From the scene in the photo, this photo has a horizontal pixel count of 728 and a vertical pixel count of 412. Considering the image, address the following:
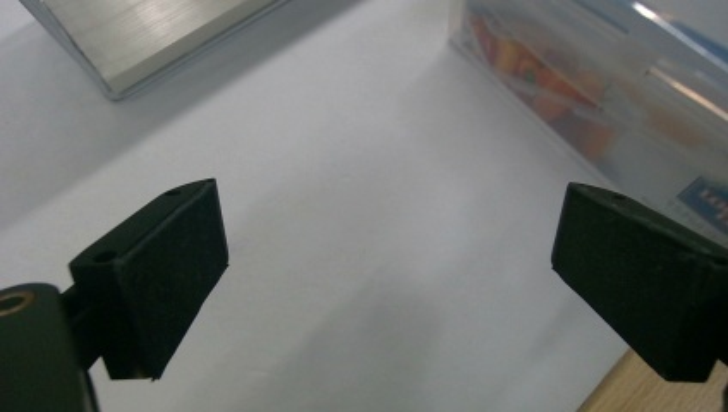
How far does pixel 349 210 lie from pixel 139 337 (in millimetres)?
106

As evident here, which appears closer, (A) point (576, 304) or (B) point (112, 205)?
(A) point (576, 304)

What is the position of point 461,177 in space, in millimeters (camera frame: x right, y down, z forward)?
(43, -13, 166)

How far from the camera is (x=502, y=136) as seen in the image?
0.575 ft

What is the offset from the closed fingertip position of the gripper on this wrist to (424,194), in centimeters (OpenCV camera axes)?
(1.7, -0.7, 5.1)

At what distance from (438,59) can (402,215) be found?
10.3cm

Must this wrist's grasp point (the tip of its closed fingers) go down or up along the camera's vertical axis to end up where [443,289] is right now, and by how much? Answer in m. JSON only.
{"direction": "down", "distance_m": 0.029}

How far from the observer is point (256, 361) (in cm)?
13.4

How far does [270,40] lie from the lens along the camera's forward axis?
236 millimetres

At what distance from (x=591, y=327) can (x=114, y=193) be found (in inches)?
8.56

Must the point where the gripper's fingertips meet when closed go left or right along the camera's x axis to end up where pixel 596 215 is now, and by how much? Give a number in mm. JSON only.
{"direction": "right", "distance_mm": 43}

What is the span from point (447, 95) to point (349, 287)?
113mm

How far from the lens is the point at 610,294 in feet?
0.26

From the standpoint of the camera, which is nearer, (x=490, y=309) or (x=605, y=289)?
(x=605, y=289)

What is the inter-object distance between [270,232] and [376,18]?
6.21 inches

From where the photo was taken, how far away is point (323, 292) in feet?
0.47

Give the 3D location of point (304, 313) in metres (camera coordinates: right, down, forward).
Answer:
(-0.023, 0.041, 0.142)

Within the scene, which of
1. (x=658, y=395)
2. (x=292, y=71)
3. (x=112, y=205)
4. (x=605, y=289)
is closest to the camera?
(x=605, y=289)

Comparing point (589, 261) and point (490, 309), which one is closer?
point (589, 261)

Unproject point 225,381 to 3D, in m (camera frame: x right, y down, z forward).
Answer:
(-0.049, 0.062, 0.132)

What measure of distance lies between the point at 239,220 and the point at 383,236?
2.59 inches

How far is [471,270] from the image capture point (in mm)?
143

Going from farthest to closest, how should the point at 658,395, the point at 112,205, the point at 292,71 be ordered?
the point at 292,71, the point at 112,205, the point at 658,395

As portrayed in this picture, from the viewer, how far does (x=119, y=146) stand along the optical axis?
0.20 m

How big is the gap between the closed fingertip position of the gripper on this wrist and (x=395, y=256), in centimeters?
4.2

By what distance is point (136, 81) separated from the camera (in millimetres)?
220

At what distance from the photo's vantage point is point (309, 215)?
0.540 feet
